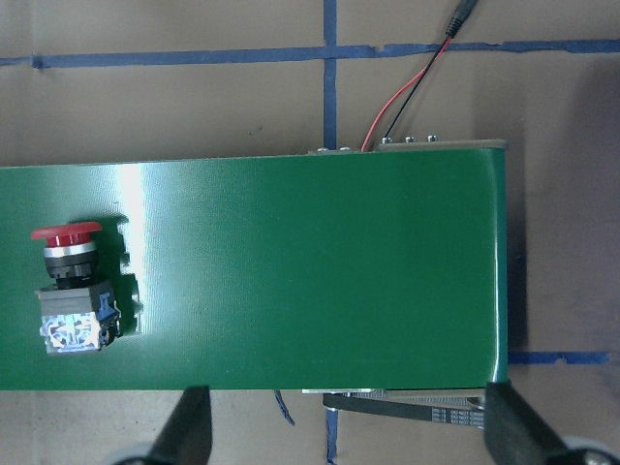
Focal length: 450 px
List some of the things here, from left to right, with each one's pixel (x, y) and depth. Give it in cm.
1. red emergency stop button: [69, 234], 28.2 cm
2. green conveyor belt: [387, 269], 28.7 cm

